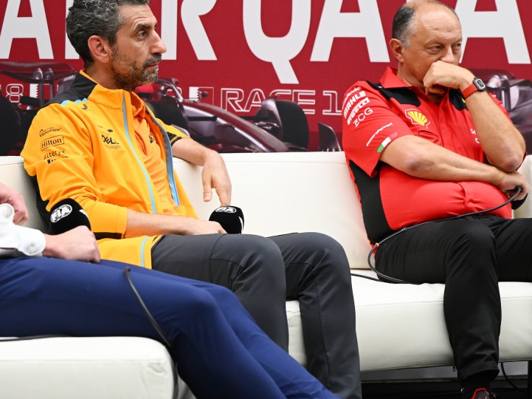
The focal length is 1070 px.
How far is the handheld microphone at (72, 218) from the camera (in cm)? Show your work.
Edge pixels: (48, 222), (89, 222)
Actual size parallel to the image plane: about 9.4 cm
Apparent size = 89 - 48 = 41 px
Depth = focal length * actual size / apparent size = 1070 * 9.4 / 41 = 245.3 cm
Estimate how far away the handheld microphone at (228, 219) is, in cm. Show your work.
Edge pixels: (209, 219), (244, 219)
Actual size parallel to the image plane: about 9.0 cm
Apparent size = 244 - 209 = 35 px
Depth = focal length * actual size / apparent size = 1070 * 9.0 / 35 = 275.1 cm
